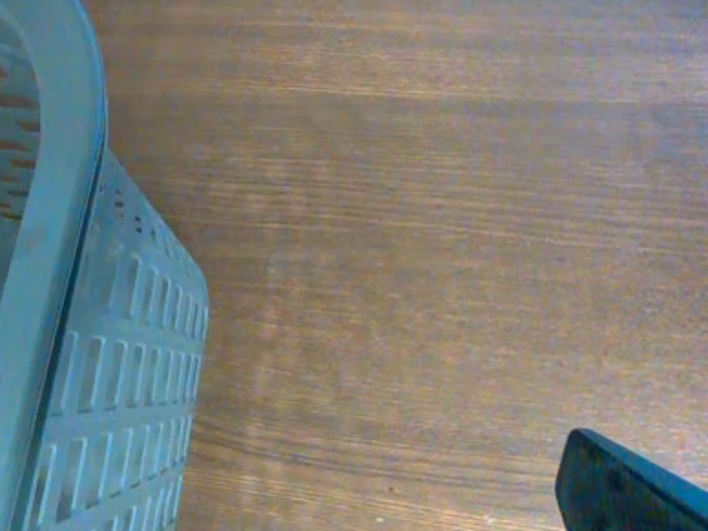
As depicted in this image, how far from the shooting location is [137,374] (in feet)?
0.83

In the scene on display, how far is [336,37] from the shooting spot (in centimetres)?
46.3

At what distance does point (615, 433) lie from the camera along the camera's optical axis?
389 mm

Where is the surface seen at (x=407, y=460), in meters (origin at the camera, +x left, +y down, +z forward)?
(-0.033, 0.126, 0.393)

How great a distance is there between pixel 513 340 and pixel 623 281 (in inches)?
3.12

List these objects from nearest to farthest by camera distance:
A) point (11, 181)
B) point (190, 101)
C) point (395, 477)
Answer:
point (11, 181) → point (395, 477) → point (190, 101)

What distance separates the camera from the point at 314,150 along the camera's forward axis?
44.4 cm

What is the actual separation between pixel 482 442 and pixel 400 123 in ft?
0.75

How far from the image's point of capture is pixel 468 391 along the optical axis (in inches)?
15.73

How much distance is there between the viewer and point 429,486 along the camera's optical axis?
388 mm

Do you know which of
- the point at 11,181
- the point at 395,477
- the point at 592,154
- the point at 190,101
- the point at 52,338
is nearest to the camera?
the point at 52,338

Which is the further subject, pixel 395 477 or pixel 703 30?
pixel 703 30

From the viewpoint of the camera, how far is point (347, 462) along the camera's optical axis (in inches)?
15.53

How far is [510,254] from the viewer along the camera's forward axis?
417 mm

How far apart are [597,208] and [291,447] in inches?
10.25

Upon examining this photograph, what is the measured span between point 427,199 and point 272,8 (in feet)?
0.67

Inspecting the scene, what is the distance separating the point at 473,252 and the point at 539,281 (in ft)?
0.15

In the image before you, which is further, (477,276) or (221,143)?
(221,143)

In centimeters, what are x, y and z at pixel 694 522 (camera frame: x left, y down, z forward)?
(-3.9, 3.0, 7.5)

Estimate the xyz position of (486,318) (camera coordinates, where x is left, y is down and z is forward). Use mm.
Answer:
(-86, 35, 409)

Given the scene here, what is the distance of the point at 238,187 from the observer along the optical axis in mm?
442

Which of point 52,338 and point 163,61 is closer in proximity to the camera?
point 52,338

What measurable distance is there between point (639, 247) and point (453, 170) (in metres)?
0.13
